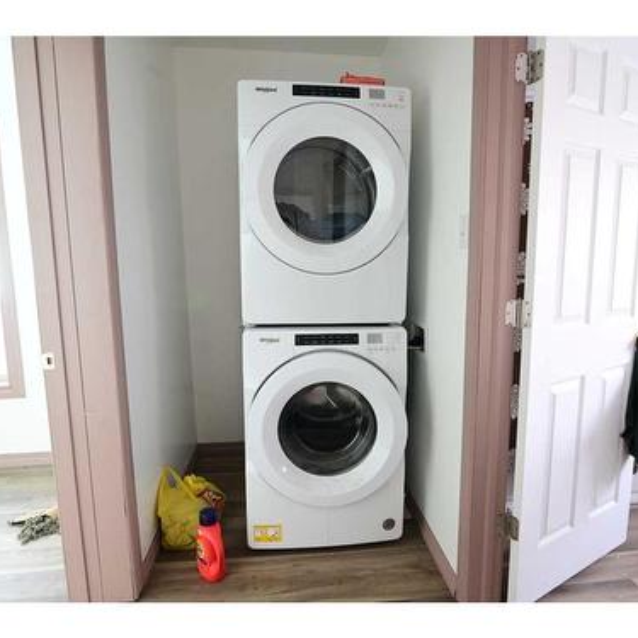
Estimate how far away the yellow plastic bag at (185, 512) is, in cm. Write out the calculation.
Edges: (173, 468), (173, 550)
Actual size ≈ 32.7 cm
Apparent size = 550 − 468 = 82 px
Focal length ≈ 420 px
Depth = focal length × actual size ÷ apparent size = 420 × 32.7 ÷ 82 = 167.5 cm
